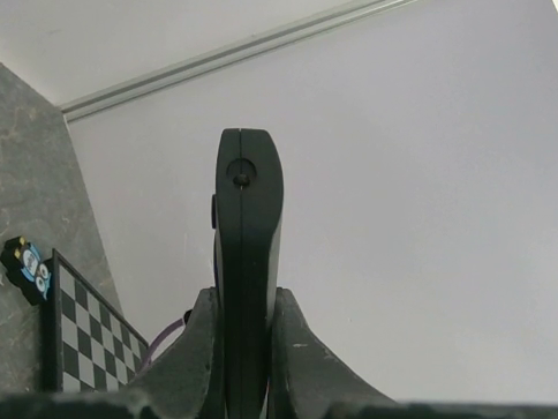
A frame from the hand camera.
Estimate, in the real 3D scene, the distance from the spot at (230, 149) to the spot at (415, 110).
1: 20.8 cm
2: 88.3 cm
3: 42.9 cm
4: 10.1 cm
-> 2
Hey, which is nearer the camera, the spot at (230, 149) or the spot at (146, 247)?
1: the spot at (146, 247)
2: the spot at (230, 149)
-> 2
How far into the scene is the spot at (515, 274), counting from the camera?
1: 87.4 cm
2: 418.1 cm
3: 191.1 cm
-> 1
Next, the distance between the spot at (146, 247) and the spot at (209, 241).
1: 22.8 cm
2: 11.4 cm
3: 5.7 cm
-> 2
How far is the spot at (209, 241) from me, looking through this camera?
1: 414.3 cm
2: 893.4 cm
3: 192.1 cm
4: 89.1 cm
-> 4
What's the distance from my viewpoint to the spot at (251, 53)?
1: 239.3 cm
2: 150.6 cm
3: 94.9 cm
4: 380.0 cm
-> 3
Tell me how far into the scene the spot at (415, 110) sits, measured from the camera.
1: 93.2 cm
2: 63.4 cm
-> 1
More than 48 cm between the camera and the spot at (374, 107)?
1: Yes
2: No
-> 1
